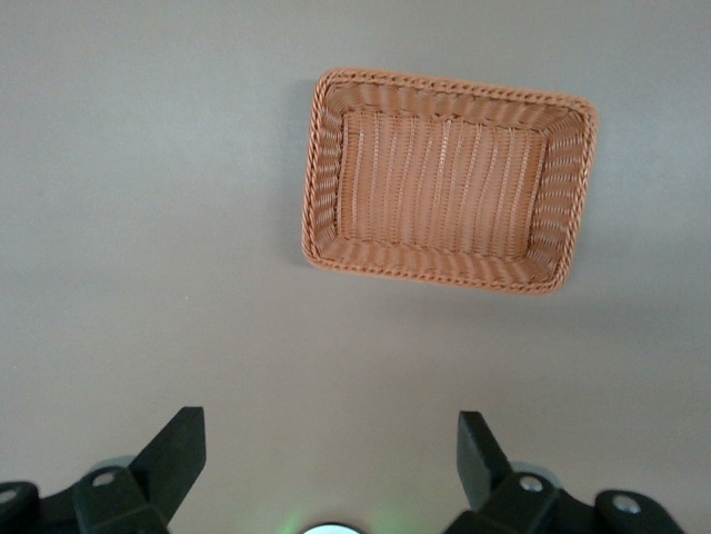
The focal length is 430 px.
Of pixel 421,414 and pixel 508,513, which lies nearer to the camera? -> Pixel 508,513.
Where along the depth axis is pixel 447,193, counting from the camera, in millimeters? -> Approx. 595 mm.
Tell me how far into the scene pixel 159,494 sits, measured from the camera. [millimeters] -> Approx. 118 mm.
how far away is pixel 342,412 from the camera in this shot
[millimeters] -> Approx. 671 mm.
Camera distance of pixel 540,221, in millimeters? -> Approx. 591 mm.
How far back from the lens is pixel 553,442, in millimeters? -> Approx. 674 mm.
